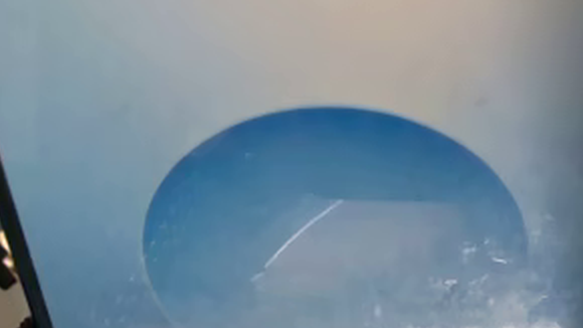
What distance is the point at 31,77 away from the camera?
7.3cm

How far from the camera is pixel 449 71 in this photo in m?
0.068

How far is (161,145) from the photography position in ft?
0.251

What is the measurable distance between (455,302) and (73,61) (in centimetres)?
5.5

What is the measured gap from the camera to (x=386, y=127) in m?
0.073

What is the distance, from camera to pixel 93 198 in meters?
0.081

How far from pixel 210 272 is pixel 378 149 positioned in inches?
1.11

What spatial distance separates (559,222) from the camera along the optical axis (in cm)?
7.7

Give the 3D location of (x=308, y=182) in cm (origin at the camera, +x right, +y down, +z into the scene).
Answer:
(0.2, 0.2, 7.8)

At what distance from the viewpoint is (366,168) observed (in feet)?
0.249

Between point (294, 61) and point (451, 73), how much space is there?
0.66 inches

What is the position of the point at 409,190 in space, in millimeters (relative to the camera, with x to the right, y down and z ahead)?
(14, 3, 77)

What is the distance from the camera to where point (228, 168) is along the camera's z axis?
0.077 meters

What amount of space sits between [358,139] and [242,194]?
16 mm

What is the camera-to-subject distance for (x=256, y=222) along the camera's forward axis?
0.081 m

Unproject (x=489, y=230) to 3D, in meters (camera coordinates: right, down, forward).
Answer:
(0.024, 0.008, 0.079)

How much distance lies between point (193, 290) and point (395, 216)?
0.028 meters
